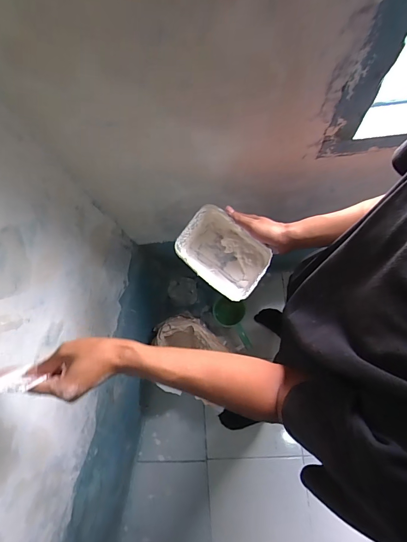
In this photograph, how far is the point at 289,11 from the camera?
1.210ft

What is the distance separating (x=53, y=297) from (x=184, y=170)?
354 millimetres

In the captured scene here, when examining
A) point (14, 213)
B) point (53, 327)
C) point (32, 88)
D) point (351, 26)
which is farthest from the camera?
point (53, 327)

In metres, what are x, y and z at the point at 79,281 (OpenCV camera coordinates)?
(-0.274, 0.023, 0.739)

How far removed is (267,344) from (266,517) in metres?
0.678

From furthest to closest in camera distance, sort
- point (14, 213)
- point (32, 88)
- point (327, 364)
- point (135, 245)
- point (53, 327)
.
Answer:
point (135, 245)
point (53, 327)
point (14, 213)
point (32, 88)
point (327, 364)

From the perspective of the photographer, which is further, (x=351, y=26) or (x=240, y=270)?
(x=240, y=270)

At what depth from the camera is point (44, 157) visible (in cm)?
55.5

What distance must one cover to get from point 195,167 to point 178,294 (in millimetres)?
901

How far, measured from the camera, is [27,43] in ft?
1.220

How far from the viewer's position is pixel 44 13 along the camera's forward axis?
1.130ft

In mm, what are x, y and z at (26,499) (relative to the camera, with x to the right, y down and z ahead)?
(-344, 445, 652)

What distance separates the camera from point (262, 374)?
46.6cm

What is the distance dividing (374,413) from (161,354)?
27.3 cm

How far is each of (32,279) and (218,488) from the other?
3.956ft

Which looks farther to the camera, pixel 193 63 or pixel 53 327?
pixel 53 327

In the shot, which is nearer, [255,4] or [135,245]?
[255,4]

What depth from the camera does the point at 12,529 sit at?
0.618 metres

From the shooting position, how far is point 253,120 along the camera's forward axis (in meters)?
0.525

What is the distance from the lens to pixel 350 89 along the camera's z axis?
46.5 cm

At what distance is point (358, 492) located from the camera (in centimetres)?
25.1

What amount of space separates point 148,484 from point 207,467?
0.251m

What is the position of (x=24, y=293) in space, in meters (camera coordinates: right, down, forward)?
(-0.296, 0.037, 0.555)
